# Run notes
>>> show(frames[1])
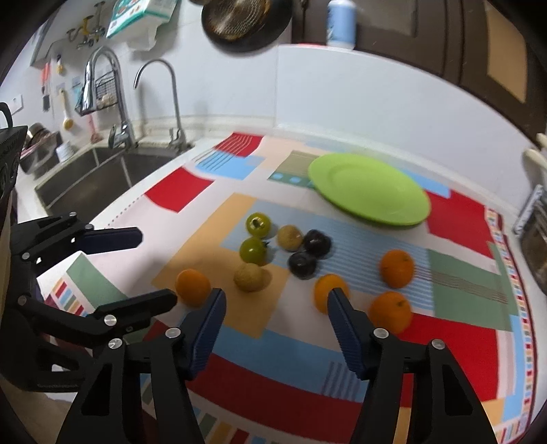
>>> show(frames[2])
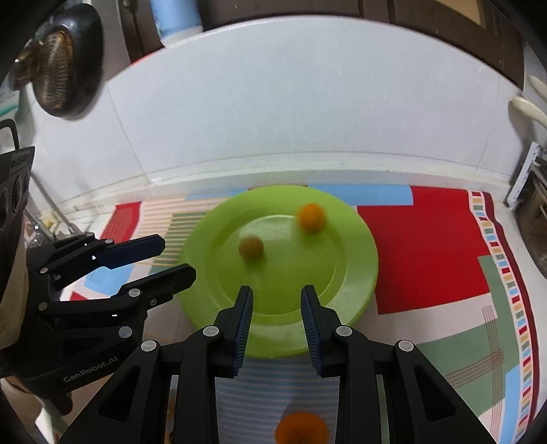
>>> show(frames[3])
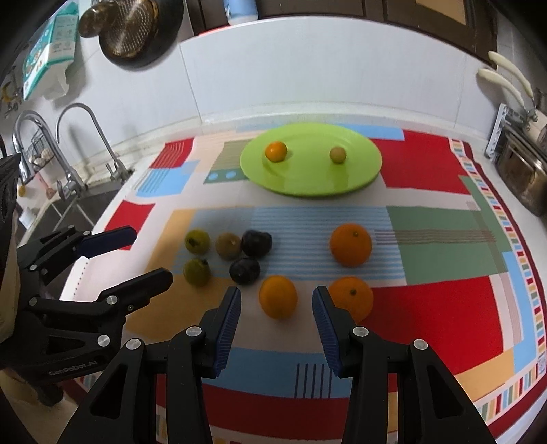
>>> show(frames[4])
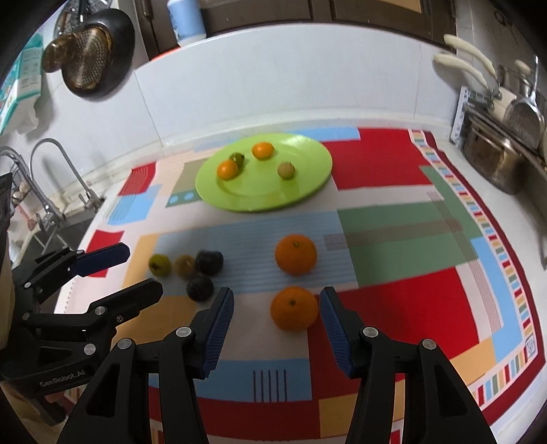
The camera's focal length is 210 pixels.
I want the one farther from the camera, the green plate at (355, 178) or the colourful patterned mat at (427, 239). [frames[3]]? The green plate.
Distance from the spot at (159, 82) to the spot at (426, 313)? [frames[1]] Approximately 807 millimetres.
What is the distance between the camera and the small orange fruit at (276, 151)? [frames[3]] Approximately 297 millimetres.
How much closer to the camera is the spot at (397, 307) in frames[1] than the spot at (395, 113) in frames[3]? 182 millimetres.
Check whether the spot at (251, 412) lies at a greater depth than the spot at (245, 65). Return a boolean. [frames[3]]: False
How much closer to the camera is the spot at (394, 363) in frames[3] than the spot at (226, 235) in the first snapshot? 183 millimetres.
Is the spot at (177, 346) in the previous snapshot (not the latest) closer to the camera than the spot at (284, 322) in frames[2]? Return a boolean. True
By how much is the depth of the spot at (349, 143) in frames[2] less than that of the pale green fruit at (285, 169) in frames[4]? 41 millimetres.
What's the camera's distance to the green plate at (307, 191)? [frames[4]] Approximately 262 millimetres.
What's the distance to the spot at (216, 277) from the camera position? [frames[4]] Approximately 220 millimetres.
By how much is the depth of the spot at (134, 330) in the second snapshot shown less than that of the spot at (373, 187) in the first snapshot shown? 257 millimetres.
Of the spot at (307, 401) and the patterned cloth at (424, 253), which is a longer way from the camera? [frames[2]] The patterned cloth at (424, 253).
